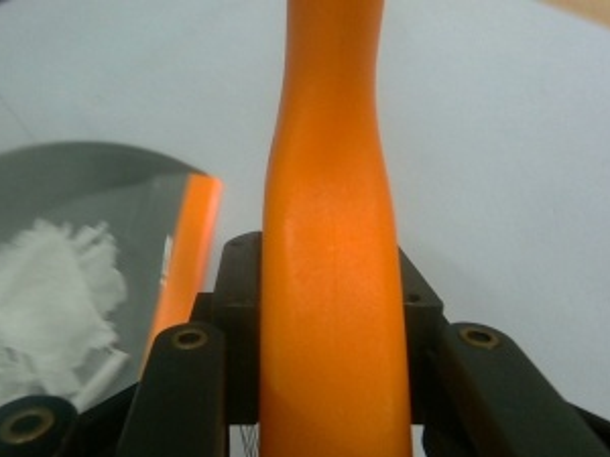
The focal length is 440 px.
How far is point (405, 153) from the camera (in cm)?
23.4
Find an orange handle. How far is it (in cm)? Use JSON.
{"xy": [332, 374], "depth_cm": 6.9}
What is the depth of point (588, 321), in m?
0.18
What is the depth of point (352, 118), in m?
0.09
